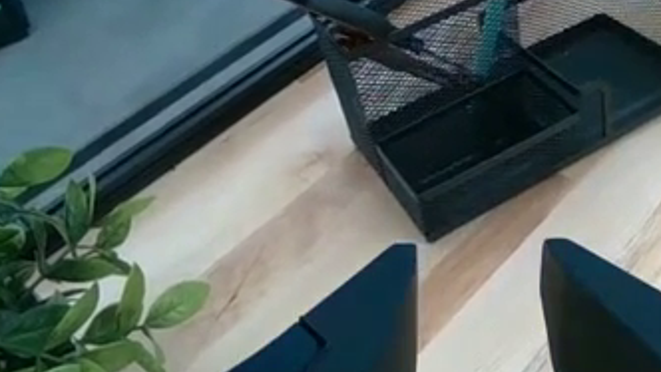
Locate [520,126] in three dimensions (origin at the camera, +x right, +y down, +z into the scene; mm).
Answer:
(116, -36, 380)

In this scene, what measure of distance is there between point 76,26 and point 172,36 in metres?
0.469

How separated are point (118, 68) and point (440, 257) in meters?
2.129

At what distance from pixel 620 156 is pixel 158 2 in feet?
7.995

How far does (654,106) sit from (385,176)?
0.168 meters

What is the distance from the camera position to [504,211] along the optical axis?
35.1 centimetres

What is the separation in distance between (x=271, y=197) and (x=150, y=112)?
1728mm

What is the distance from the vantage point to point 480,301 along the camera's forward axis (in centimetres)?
31.6

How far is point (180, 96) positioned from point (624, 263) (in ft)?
6.182

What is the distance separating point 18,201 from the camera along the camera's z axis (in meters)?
0.278

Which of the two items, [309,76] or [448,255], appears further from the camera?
[309,76]

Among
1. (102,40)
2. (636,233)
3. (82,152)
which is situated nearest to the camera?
(636,233)

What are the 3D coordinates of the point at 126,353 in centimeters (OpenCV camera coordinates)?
(-7.4, 6.1, 25.3)

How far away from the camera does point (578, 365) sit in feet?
0.277

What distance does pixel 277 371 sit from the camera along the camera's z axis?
0.215ft

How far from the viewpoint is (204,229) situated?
0.405 meters

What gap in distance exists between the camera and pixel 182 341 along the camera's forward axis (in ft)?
1.150

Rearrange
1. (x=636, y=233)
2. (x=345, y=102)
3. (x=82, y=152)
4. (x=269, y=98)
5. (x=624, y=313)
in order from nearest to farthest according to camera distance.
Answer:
(x=624, y=313)
(x=636, y=233)
(x=345, y=102)
(x=269, y=98)
(x=82, y=152)

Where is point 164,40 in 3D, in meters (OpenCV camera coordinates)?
(-0.570, -0.511, 2.336)

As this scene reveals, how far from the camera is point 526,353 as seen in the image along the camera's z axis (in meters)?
0.290

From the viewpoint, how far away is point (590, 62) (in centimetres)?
41.2

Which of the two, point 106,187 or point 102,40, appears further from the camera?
point 102,40

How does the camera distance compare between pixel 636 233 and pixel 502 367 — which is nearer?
pixel 502 367
